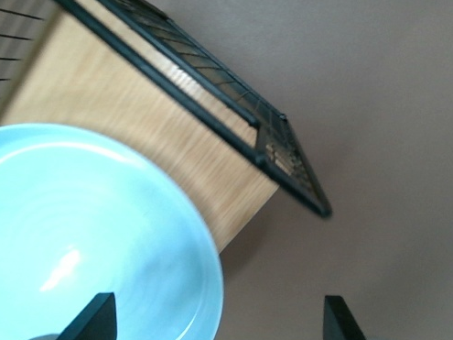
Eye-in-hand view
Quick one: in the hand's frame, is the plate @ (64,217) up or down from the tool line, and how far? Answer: Up 34 mm.
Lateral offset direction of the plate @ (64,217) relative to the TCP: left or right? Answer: Left.
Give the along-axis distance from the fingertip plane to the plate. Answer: About 32 mm.
